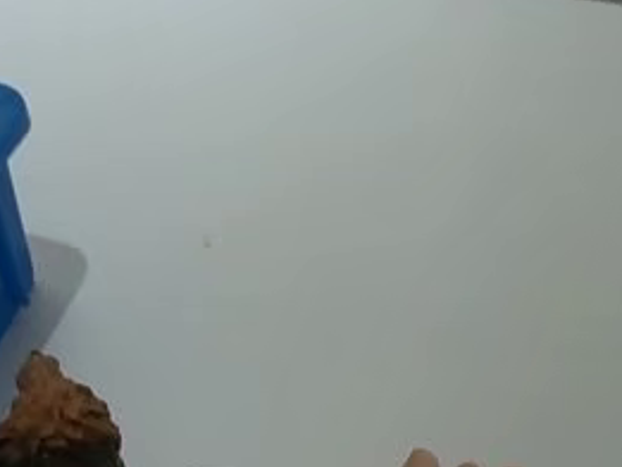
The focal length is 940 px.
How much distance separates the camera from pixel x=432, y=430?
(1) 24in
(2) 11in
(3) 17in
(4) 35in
2
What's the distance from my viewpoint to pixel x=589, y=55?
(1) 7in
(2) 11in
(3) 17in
3
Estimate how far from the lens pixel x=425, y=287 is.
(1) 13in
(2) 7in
1
